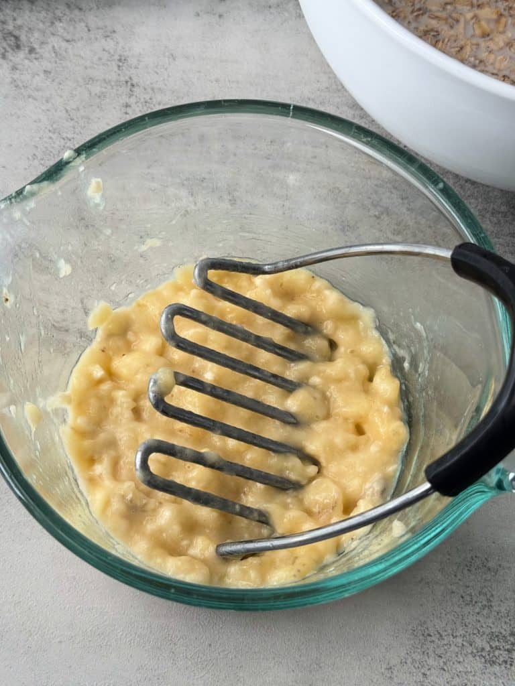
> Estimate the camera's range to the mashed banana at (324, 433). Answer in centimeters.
Its depth is about 51 centimeters.
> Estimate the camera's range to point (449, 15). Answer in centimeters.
Its depth is about 53 centimeters.
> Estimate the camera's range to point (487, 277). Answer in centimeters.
Its depth is about 44 centimeters.
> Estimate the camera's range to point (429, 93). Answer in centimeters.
Its depth is about 50 centimeters.
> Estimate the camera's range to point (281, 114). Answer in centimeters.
Its depth is about 52 centimeters.
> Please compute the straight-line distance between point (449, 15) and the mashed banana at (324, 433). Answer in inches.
About 7 inches, straight-line.
